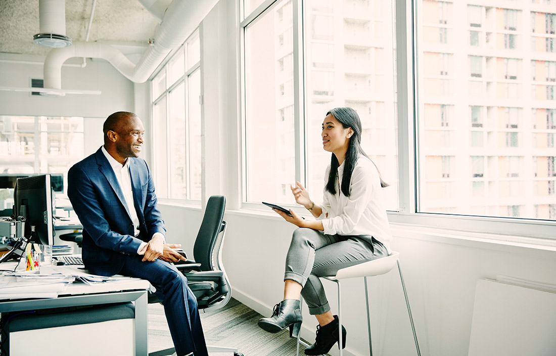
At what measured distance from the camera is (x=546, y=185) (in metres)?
1.94

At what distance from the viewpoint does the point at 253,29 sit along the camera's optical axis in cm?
462

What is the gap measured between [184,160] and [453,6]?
5.51m

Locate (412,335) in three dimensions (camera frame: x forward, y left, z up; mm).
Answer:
(2340, -697, -817)

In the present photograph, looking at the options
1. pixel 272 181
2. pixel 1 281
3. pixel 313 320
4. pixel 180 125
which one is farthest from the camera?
pixel 180 125

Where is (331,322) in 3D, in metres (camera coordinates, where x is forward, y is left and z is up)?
(2.29, -0.27, -0.73)

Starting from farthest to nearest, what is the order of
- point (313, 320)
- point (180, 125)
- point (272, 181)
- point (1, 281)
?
point (180, 125) > point (272, 181) > point (313, 320) > point (1, 281)

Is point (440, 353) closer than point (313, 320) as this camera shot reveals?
Yes

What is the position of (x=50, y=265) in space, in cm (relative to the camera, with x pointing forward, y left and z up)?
(241, 122, -47)

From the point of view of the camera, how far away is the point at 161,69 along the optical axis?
8242mm

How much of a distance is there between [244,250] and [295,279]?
7.70ft

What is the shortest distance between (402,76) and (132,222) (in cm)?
173

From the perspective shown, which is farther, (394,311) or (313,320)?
(313,320)

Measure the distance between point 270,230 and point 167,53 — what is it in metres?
3.25

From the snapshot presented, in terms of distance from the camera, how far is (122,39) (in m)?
7.82

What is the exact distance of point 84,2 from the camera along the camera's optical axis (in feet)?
20.5

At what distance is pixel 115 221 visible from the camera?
2395mm

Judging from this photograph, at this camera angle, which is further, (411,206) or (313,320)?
(313,320)

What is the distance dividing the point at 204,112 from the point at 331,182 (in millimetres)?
2639

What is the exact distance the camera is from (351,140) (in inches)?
99.3

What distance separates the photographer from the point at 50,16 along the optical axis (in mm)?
5270

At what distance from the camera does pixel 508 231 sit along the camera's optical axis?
6.70ft

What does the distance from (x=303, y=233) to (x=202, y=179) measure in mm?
2851
